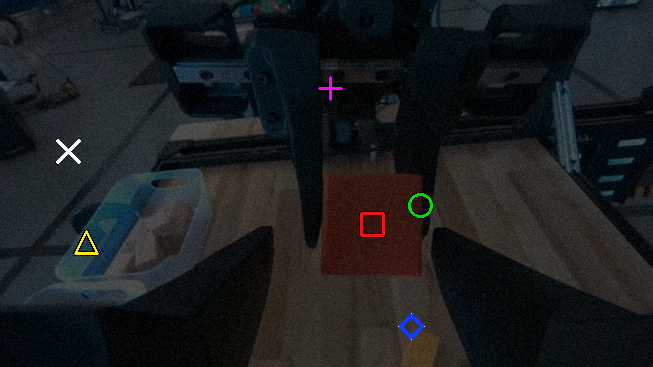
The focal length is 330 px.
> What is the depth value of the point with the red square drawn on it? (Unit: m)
about 0.108 metres
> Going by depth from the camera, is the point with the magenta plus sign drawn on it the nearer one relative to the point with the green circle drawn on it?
no
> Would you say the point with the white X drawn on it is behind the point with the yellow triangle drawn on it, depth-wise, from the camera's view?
yes
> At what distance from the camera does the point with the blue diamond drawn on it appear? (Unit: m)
about 0.370 metres
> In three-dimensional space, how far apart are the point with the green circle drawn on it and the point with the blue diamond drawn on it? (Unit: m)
about 0.308 metres
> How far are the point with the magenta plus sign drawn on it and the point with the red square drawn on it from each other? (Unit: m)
about 0.083 metres
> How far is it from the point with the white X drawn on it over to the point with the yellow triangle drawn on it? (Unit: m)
about 2.717 metres
